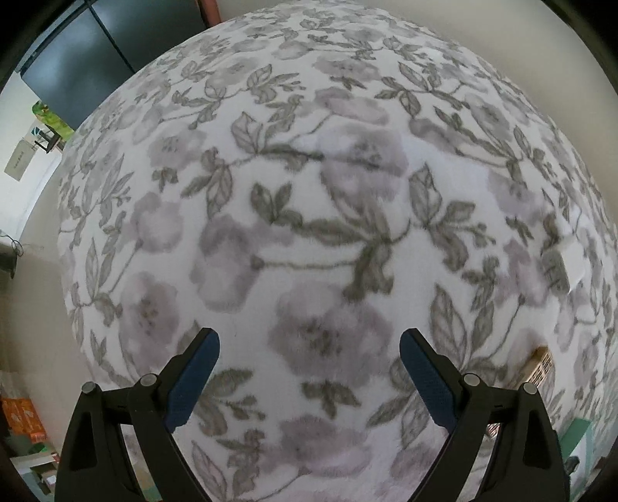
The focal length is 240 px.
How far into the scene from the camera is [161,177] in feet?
0.566

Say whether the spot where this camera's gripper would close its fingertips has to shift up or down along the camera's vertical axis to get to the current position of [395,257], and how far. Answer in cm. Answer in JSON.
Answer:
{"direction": "up", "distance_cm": 4.0}

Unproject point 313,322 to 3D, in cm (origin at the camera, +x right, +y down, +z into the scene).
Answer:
(0.3, 3.3, 13.7)

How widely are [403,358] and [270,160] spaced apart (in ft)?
0.514

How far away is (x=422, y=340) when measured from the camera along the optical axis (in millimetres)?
92

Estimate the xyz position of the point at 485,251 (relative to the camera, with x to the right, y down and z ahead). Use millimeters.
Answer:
(128, -10, 137)

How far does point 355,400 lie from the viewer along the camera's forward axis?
125 millimetres

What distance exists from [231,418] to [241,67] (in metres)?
0.350

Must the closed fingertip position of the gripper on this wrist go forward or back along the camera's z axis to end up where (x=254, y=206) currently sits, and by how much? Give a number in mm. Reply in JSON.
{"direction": "forward", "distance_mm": 26}

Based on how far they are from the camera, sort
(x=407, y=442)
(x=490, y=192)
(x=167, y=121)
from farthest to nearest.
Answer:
1. (x=167, y=121)
2. (x=490, y=192)
3. (x=407, y=442)

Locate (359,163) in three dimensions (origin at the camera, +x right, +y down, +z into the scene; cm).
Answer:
(3.7, -7.3, 15.7)

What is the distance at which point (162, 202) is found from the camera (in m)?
0.166

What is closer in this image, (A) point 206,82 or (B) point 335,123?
(B) point 335,123

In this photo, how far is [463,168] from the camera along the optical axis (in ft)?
0.458

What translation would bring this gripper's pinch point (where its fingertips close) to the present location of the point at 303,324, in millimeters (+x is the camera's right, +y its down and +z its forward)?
(-3, 0, 7)

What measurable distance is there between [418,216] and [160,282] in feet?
0.619

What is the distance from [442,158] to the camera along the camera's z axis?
14.2cm

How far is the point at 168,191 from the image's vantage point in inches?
6.61

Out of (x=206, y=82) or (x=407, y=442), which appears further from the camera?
(x=206, y=82)

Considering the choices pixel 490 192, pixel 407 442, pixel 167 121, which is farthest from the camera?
pixel 167 121

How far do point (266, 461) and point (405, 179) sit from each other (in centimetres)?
21.9

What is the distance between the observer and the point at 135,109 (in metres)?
0.213

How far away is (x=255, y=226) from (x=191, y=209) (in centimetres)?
5.7

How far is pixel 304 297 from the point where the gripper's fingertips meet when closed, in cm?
1.9

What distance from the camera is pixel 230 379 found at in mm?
133

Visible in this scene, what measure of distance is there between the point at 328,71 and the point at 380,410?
0.305 meters
